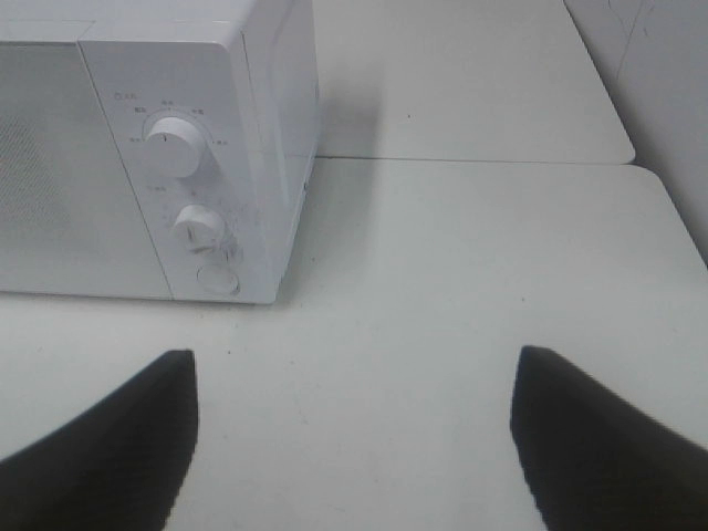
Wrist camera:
Query: Does the microwave at (160,118) appear somewhere other than right of the photo's centre?
Result: yes
Query: If a banner gradually covered the image from the bottom up, which of the round button at (217,279) or the white knob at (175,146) would be hidden first?
Result: the round button
